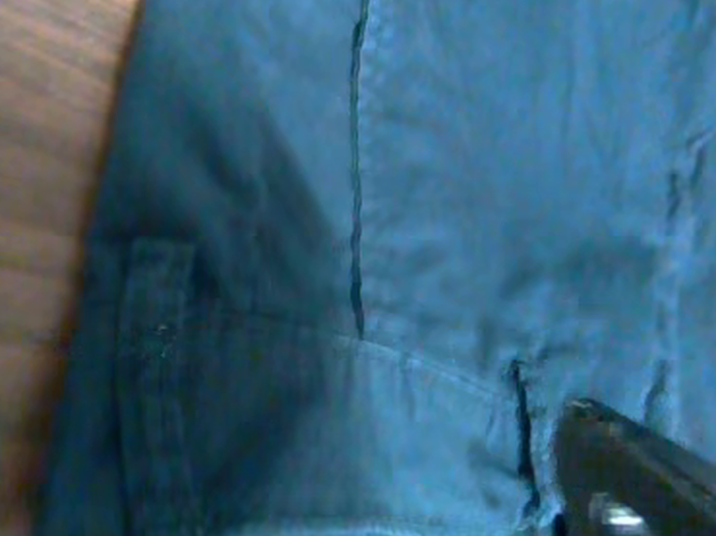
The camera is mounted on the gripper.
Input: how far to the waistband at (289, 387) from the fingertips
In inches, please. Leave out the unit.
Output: 2.1
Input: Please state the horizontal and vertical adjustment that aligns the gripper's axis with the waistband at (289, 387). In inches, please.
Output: right 0.2; down 1.2
